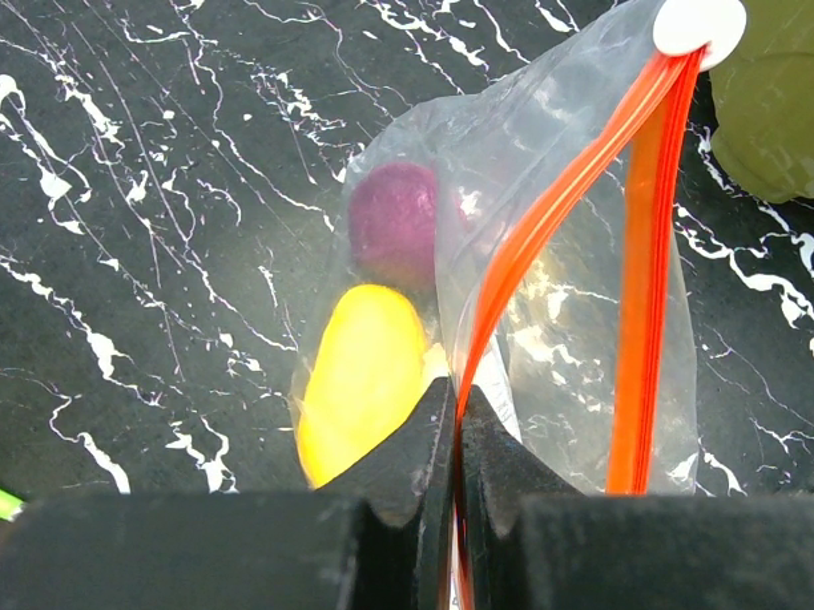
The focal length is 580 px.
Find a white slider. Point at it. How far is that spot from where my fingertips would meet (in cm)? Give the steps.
Where the fingertips would meet: pixel (458, 397), depth: about 14.9 cm
White slider: pixel (685, 29), depth: about 11.6 cm
Ahead = object depth - fingertip depth = 11.6 - 14.9 = -3.3 cm
Right of the fingertips: about 4.7 cm
Down from the fingertips: about -7.9 cm
Distance = sqrt(ahead^2 + right^2 + down^2) = sqrt((-3.3)^2 + 4.7^2 + (-7.9)^2) = 9.8 cm
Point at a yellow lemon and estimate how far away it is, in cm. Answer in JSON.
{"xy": [383, 339], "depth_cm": 30.4}
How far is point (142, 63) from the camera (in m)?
0.368
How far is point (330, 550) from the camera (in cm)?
4.0
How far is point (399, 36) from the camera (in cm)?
39.4
